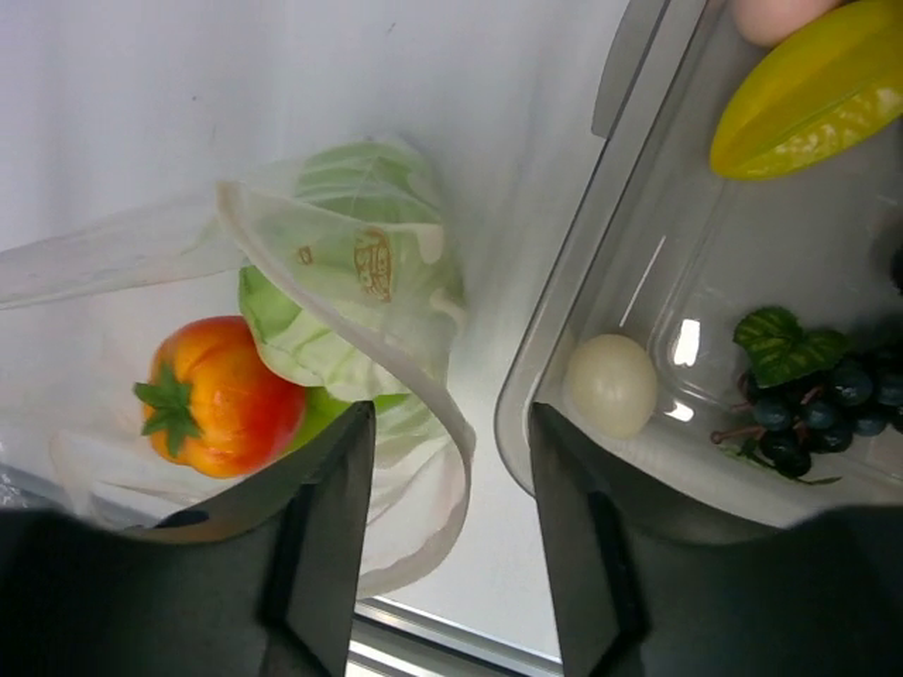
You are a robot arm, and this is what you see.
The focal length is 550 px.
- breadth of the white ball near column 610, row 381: 5.3 cm
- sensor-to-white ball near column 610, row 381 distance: 29.5 cm
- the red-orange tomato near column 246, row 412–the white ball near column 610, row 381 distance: 18.3 cm
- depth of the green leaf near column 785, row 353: 28.0 cm
